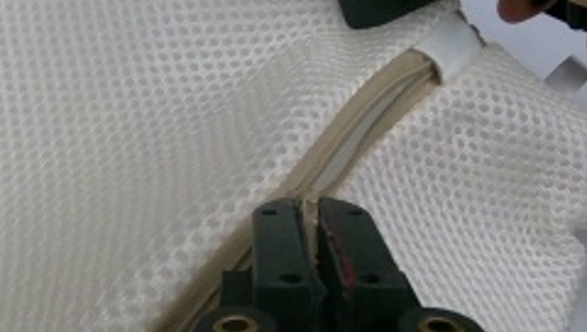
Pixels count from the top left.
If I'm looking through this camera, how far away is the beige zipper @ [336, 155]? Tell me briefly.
It's about 0.162 meters away.

